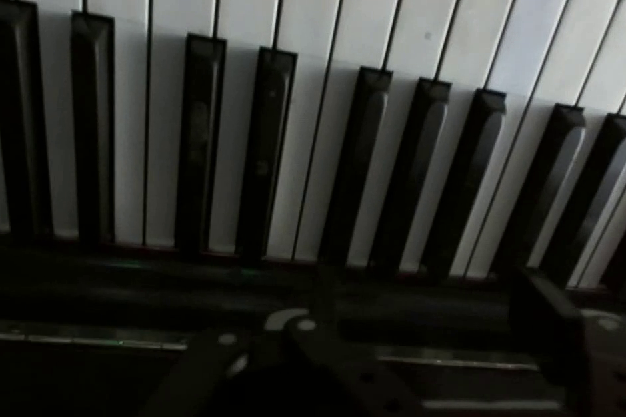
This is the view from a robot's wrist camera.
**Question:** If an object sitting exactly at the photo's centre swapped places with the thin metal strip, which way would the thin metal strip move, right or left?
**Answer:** Right

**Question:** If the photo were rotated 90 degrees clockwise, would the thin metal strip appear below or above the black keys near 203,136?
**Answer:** Above

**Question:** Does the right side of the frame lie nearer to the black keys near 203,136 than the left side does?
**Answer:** No

